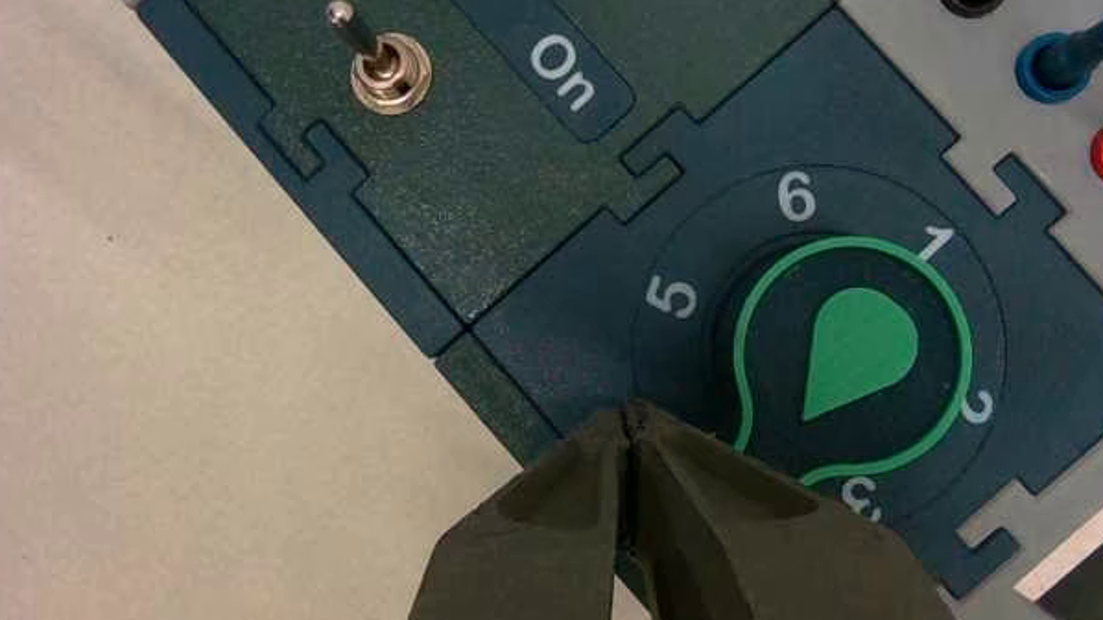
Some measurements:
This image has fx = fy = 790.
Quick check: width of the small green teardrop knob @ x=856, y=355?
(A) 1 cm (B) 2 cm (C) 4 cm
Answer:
(C)
